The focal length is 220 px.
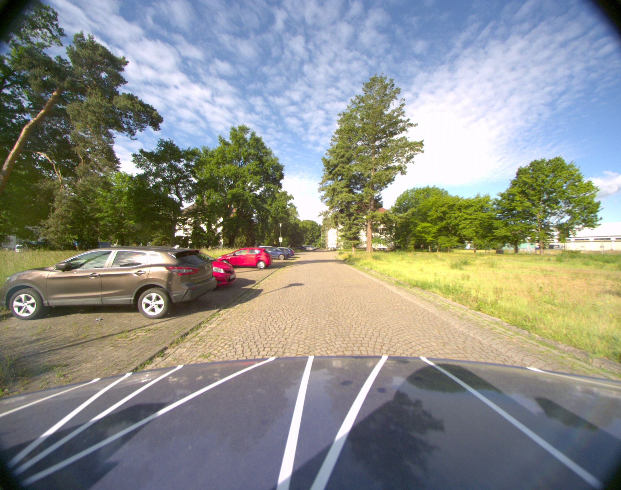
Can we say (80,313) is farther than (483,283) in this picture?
No

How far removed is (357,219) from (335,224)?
3867 mm

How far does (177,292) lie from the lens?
15.6ft

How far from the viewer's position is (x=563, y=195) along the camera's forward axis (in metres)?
23.8

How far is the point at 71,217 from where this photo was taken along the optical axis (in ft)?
62.9

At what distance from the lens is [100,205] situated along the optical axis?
42255 mm

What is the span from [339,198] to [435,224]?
20.0 meters

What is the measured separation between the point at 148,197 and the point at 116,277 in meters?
31.6

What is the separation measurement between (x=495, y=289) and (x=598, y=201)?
25751 millimetres

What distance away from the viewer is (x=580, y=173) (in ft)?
72.9

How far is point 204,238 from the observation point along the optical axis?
193ft

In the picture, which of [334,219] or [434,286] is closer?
[434,286]

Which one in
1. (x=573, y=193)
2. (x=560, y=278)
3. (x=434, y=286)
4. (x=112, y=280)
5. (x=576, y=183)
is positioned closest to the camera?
(x=112, y=280)

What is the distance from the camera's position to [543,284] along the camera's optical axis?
8966 mm

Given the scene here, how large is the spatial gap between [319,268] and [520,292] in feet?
33.9

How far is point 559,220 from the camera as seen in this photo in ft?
83.5

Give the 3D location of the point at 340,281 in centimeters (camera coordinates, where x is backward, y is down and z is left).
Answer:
(-1019, 157, -135)

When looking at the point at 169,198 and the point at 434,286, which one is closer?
the point at 434,286

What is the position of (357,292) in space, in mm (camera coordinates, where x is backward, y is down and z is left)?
(-7678, 1579, -1605)

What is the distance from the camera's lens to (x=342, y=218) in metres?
38.3

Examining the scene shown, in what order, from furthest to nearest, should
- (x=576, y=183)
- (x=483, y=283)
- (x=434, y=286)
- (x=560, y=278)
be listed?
(x=576, y=183), (x=560, y=278), (x=483, y=283), (x=434, y=286)

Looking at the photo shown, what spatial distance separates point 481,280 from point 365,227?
33044 millimetres

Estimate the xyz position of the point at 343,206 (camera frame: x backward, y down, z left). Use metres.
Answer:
(-34.75, -6.55, -5.10)
